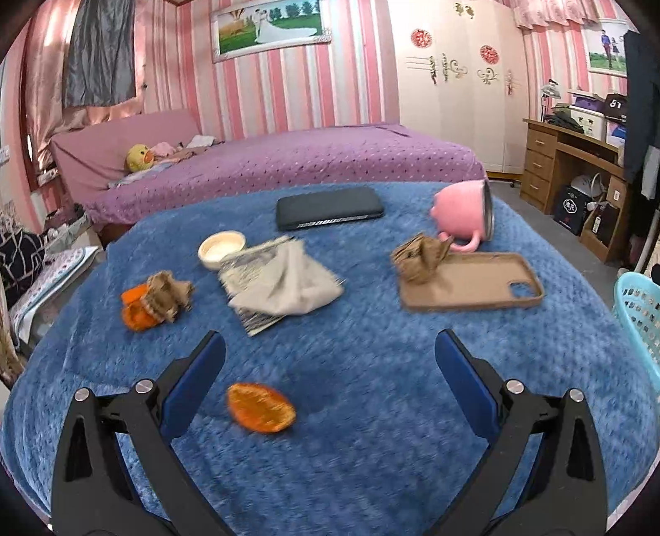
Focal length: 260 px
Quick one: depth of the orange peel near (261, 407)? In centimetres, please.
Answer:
about 12.8 cm
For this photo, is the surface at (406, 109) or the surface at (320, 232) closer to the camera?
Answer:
the surface at (320, 232)
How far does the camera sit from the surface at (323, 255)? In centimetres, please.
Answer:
about 29.0 cm
